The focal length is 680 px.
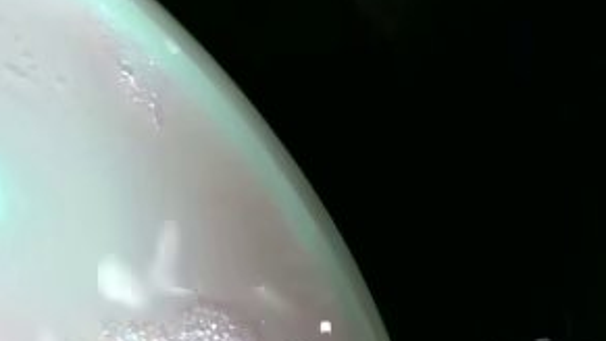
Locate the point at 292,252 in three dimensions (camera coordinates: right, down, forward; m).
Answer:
(-0.001, 0.012, 0.095)

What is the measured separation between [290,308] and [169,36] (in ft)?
0.134

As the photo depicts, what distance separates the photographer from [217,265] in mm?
100

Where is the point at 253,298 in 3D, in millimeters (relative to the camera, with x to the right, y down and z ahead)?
(-7, 19, 99)

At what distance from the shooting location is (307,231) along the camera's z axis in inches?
3.69

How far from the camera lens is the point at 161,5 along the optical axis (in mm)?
95

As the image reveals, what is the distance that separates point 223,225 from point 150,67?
0.078 feet

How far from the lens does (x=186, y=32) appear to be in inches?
3.70

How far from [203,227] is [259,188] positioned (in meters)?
0.011

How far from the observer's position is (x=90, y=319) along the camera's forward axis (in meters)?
0.110

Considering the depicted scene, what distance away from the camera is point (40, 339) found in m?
0.114

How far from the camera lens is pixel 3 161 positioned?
0.108 metres

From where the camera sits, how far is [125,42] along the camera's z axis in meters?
0.097

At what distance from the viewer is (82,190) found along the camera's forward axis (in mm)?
105

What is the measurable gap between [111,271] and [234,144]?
0.030 metres

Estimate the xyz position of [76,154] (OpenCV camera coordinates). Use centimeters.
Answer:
(-3.2, -0.2, 10.4)

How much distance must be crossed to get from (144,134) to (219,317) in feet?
0.094
